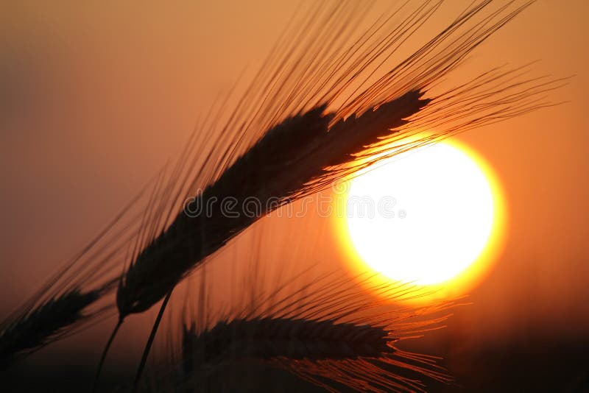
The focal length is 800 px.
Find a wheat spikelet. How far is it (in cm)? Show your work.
Position in the image: (290, 340)
Edge pixels: (182, 338), (394, 340)
Size in the image = sqrt((394 - 182)**2 + (340 - 338)**2) = 212 px
True size ~ 6.5 cm
Depth = focal length * true size / size in the image = 800 * 6.5 / 212 = 24.5 cm
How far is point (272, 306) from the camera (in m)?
0.249
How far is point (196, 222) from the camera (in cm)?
23.6
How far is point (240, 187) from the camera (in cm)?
23.7
